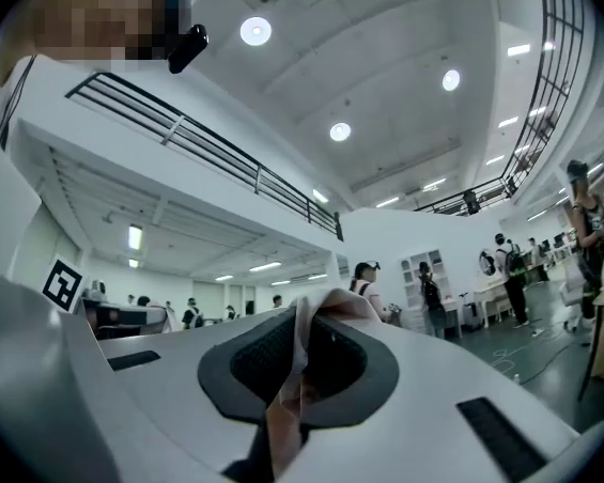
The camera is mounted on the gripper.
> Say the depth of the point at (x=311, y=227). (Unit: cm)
The camera is 332.1 cm from the point at (x=311, y=227).
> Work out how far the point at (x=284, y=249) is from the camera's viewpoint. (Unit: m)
That's 4.040 m.
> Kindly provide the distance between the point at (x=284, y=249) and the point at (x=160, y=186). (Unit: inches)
Around 118.7 in, point to point.
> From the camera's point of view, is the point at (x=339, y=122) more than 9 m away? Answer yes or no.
no
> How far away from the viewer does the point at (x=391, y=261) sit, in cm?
About 353.2 cm.
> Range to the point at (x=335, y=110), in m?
3.680 m or so.
